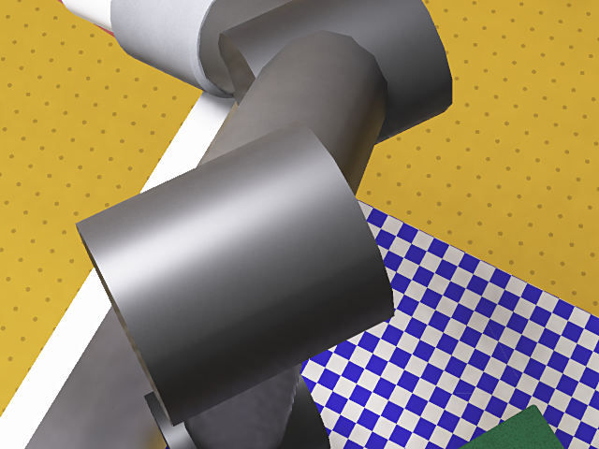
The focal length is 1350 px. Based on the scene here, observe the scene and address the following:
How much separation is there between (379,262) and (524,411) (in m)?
0.554

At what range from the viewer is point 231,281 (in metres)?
0.469

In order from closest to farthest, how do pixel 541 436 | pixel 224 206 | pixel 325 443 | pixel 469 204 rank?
1. pixel 224 206
2. pixel 325 443
3. pixel 541 436
4. pixel 469 204

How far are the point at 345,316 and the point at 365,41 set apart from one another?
0.207 meters

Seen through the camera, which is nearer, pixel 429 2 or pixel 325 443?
pixel 325 443

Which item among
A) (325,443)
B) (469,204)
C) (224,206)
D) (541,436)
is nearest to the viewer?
(224,206)

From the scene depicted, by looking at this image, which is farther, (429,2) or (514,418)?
(429,2)

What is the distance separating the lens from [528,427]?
99.9 centimetres

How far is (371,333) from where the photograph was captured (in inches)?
41.71

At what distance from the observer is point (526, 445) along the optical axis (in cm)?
99.4

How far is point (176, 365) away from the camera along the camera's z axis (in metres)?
0.468

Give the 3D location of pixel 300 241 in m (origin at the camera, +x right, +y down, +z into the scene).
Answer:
(0.000, 0.006, 0.473)

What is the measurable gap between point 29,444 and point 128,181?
1.150 metres

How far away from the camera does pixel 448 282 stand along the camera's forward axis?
1075 millimetres

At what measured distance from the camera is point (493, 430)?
39.28 inches

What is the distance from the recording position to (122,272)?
0.467m

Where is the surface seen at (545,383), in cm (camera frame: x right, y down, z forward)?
(19.0, 12.3, 104.5)

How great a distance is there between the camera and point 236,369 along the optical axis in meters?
0.479

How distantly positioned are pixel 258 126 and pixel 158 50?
20.3cm

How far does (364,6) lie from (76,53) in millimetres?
1320

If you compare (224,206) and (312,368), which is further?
(312,368)

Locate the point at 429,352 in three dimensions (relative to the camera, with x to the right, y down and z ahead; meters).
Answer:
(0.101, 0.100, 1.054)

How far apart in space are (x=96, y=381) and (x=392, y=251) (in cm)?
35.6
